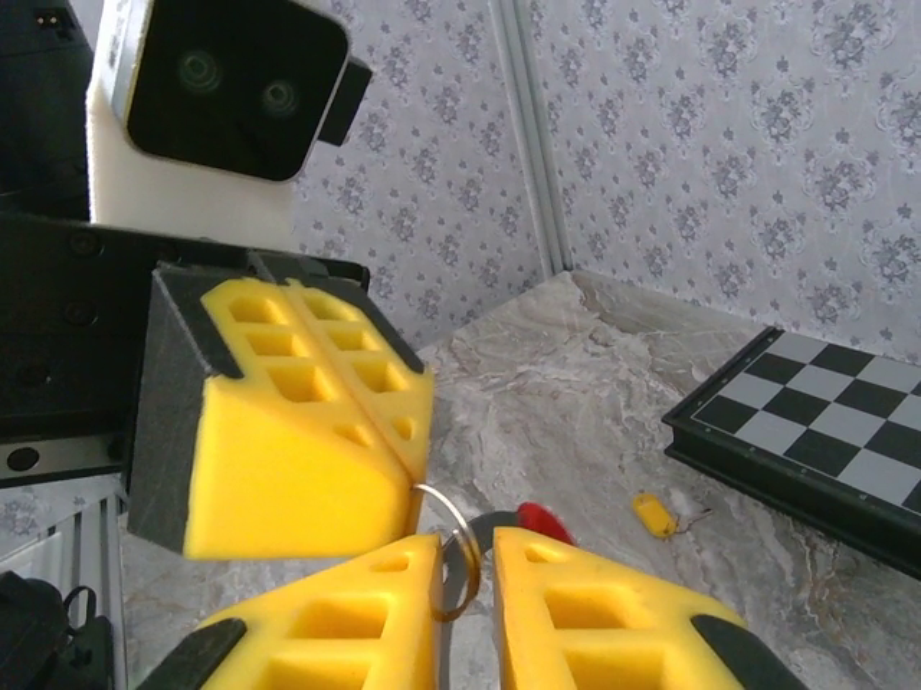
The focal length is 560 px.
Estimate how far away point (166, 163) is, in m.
0.14
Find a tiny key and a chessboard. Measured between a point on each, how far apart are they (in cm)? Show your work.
Tiny key: pixel (655, 513), depth ≈ 46.3 cm
Chessboard: pixel (820, 446), depth ≈ 43.3 cm
Offset across the image ≈ 13.4 cm
Depth offset = 46.3 − 43.3 = 3.0 cm
Distance = √(offset across the image² + depth offset²) = √(13.4² + 3.0²) = 13.7 cm
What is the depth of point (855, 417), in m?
0.45
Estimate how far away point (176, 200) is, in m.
0.14
